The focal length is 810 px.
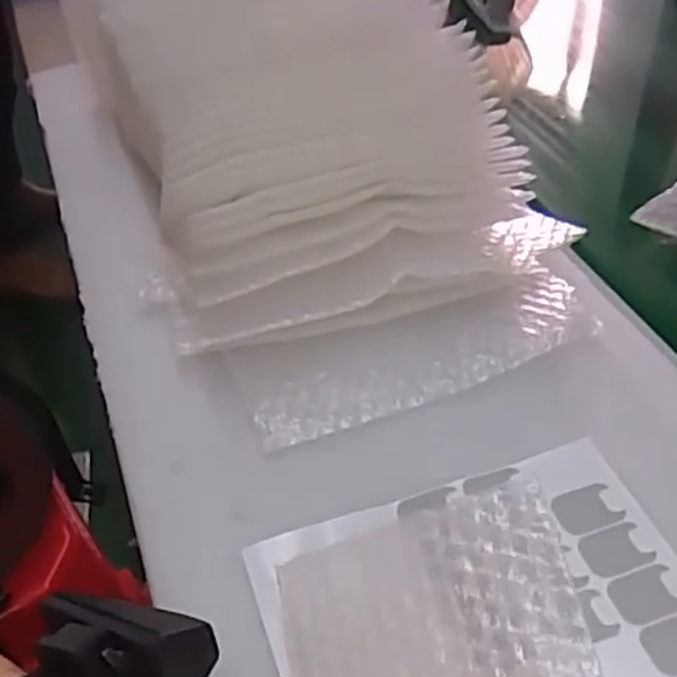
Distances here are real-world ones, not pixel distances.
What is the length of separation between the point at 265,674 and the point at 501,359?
0.732 ft

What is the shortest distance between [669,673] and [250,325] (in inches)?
10.91

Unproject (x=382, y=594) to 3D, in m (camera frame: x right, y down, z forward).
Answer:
(0.019, 0.107, 0.328)

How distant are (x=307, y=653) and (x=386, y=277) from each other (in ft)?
0.73

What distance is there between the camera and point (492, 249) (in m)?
0.50

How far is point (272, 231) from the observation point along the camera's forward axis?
48.2cm

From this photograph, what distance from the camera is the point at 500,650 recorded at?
0.29 meters

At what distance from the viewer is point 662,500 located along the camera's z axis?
398 millimetres

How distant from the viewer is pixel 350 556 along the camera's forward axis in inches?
13.39

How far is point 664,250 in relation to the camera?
608 mm

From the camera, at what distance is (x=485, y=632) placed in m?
0.30

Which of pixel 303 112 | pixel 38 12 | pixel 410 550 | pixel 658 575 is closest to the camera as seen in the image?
pixel 410 550

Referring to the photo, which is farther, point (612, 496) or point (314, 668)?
point (612, 496)

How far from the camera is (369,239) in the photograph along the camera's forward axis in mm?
492

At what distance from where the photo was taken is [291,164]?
1.579 ft

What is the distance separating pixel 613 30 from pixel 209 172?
78.7 cm

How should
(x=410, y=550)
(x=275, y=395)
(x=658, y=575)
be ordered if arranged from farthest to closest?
(x=275, y=395) → (x=658, y=575) → (x=410, y=550)

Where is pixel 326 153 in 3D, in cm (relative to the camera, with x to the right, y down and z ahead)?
(-0.6, -10.8, 49.4)

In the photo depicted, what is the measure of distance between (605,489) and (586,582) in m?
0.06

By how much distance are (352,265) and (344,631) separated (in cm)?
22.0

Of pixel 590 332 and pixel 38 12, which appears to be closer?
pixel 590 332

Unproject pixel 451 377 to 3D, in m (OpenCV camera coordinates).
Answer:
(0.066, 0.024, 0.466)

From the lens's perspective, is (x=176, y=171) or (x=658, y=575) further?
(x=176, y=171)
